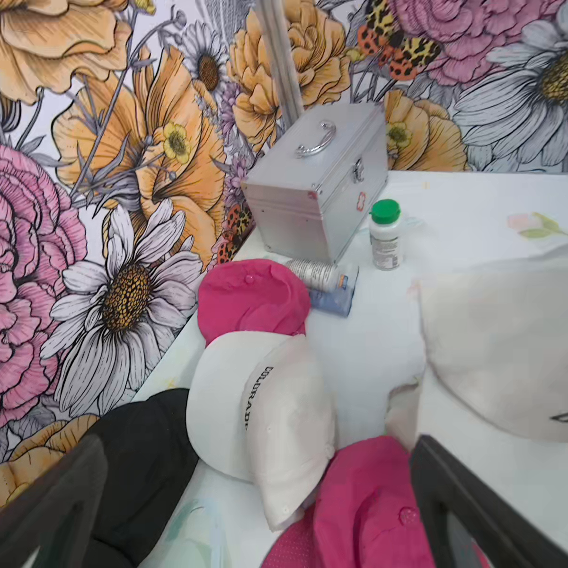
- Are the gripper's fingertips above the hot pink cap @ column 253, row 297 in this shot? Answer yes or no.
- no
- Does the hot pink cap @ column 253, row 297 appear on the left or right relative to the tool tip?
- left
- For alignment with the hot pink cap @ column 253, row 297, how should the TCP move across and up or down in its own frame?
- left by 1.3 centimeters, then down by 18.3 centimeters
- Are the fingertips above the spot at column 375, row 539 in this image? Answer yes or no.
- yes
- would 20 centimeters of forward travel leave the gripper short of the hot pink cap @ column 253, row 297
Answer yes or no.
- yes
